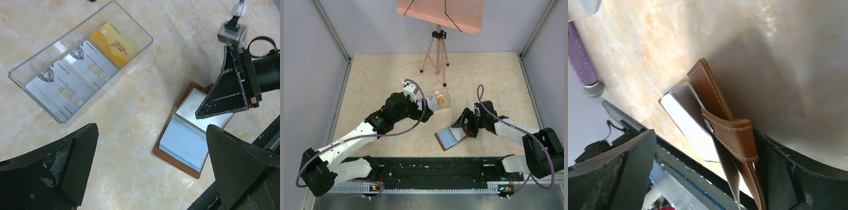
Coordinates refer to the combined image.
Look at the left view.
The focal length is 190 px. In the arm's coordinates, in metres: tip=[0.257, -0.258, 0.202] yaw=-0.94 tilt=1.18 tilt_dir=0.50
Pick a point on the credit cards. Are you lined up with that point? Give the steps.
Credit cards: pixel (81, 70)
Going straight down, the gripper lands at: (116, 146)
Error right in the image ~ -0.068 m
Error up in the image ~ 0.123 m
Image right, in the arm's axes = (cos(yaw), sin(yaw)) = (cos(-0.94), sin(-0.94)) = (0.590, -0.808)
Image up, in the arm's axes = (-sin(yaw), cos(yaw)) = (0.808, 0.590)
Move = error right * image right + error up * image up = -0.068 * (0.590, -0.808) + 0.123 * (0.808, 0.590) = (0.059, 0.128) m
New position = tip + move = (0.257, -0.258) + (0.059, 0.128) = (0.316, -0.130) m
Distance to move = sqrt(0.059**2 + 0.128**2) = 0.141 m
Lined up (within 0.02 m)? 0.141 >= 0.02, so no
